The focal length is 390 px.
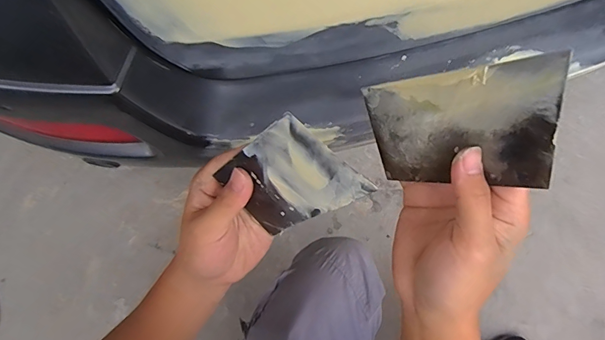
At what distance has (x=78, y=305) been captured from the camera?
880mm

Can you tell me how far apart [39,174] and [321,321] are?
2.657 feet

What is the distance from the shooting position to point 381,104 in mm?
279

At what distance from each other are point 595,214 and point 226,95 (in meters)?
0.967

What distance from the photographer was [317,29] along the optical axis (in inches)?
12.42

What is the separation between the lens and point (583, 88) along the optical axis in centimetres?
103.5

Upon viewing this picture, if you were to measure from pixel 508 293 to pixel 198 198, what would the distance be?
33.29 inches

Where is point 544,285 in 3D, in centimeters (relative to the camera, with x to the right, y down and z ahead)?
(56.5, 26.9, 88.6)

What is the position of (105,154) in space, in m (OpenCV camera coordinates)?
(-0.201, -0.016, 0.412)

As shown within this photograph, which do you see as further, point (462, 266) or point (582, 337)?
point (582, 337)

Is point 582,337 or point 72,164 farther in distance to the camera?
point 72,164

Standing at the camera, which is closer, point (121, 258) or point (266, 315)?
point (266, 315)

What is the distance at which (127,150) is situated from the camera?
15.93 inches

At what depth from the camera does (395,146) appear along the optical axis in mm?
286

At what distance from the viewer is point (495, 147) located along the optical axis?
0.227 metres

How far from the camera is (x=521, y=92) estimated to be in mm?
202

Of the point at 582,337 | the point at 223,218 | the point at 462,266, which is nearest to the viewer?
the point at 462,266

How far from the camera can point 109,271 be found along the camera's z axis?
89.7 cm

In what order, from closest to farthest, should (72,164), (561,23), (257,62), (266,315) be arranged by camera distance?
(257,62) < (561,23) < (266,315) < (72,164)

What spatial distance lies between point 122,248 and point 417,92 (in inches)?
32.92

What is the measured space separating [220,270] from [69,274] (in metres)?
0.738

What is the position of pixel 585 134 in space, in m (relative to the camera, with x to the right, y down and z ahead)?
(0.739, -0.093, 0.987)

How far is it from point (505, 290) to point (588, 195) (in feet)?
1.053
